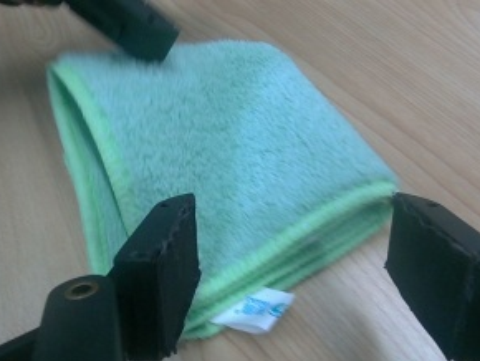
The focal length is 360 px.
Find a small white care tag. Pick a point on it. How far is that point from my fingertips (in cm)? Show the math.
Where the fingertips would meet: at (291, 219), depth ≈ 11.2 cm
Small white care tag: at (252, 317), depth ≈ 12.1 cm
Forward = object depth − fingertip depth = 12.1 − 11.2 = 0.9 cm
Right of the fingertips ≈ -1.2 cm
Down from the fingertips ≈ 3.3 cm
Total distance = √(forward² + right² + down²) = √(0.9² + (-1.2)² + 3.3²) = 3.6 cm
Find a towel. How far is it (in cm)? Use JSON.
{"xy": [212, 125], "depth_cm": 16.2}
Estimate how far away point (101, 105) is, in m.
0.144
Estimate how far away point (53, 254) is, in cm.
17.9
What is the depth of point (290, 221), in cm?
12.9
